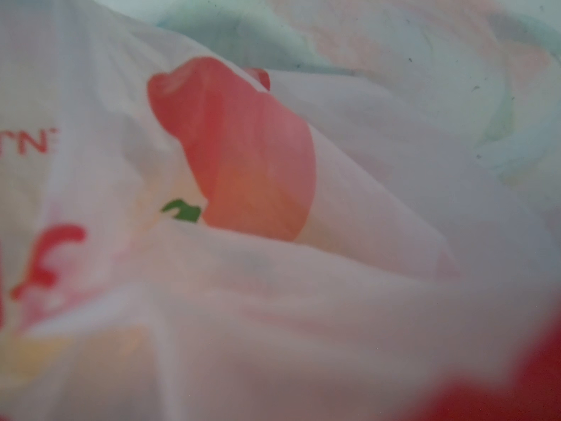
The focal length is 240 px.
Tell me the distance between the camera and the spot at pixel (398, 93). [cm] Just the number. Answer: 13.2
The spot at pixel (491, 28) is how far from the camera in cm? Just the number. Answer: 13.6
camera to the spot at pixel (541, 136) distance pls
[cm] Just the number. Answer: 13.1
Checking: how far is the spot at pixel (389, 132) from my camera right now in cm? Just the number. Answer: 12.9
So how far away from us is the spot at pixel (476, 143) in this picture in cm? Just the number. Answer: 13.1
Determine whether the spot at pixel (474, 31) or the spot at pixel (404, 409) is closer to the camera. Answer: spot at pixel (404, 409)
